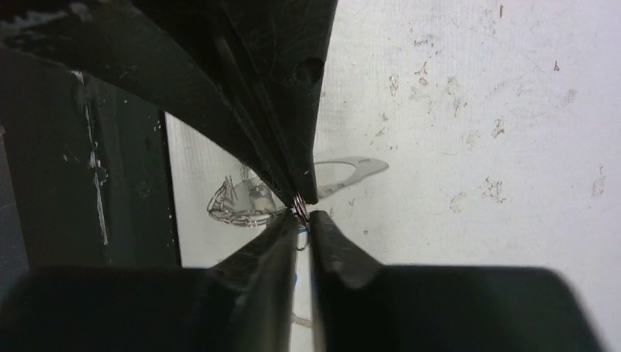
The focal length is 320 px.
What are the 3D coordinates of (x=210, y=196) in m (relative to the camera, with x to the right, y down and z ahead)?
(-0.097, 0.021, 0.317)

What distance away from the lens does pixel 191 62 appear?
0.216 feet

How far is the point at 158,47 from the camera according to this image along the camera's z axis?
0.059m

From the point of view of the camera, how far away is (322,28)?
0.067 m

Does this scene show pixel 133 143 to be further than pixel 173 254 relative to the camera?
No

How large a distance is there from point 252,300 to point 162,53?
5.1cm

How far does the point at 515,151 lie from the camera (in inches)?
14.18

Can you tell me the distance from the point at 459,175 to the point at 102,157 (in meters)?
0.366

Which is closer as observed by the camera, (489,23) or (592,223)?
(489,23)

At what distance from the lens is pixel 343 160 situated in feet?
1.085

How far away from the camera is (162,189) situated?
0.308 metres

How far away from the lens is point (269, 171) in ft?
0.380

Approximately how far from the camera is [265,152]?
0.348 ft

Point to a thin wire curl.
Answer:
[299, 207]

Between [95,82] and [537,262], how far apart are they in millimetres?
525

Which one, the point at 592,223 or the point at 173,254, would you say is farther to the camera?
the point at 592,223

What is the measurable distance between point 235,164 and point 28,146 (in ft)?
0.601

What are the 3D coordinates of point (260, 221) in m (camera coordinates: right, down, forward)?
(-0.049, 0.048, 0.327)
